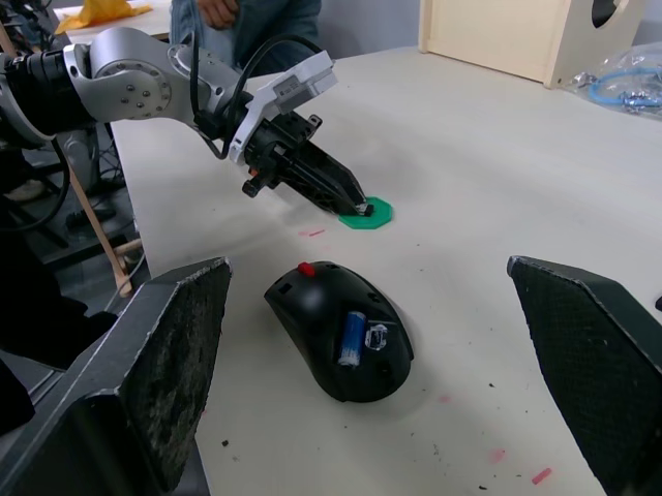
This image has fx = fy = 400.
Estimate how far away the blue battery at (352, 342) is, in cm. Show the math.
True span ≈ 3.1 cm
Endpoints: (348, 365), (358, 312)
Span in the image = sqrt((358 - 348)^2 + (365 - 312)^2) = 54 px
Distance from the camera = focal length * true span / span in the image = 400 * 3.1 / 54 = 23.0 cm
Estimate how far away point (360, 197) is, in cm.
34.7
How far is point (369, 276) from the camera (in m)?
0.289
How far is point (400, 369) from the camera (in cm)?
21.3
